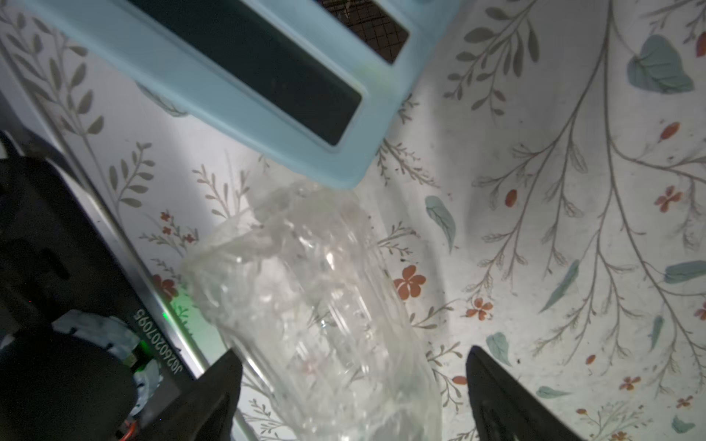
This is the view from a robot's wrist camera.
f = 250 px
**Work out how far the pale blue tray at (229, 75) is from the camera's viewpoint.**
2.5 inches

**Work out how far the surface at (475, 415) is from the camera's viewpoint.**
3.4 inches

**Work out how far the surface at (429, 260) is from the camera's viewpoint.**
5.1 inches

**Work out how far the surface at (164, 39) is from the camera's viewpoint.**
2.3 inches

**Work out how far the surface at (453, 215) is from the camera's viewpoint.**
4.8 inches

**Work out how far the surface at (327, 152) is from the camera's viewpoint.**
2.7 inches

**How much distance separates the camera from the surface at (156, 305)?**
5.3 inches

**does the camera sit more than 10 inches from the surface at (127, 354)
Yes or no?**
no

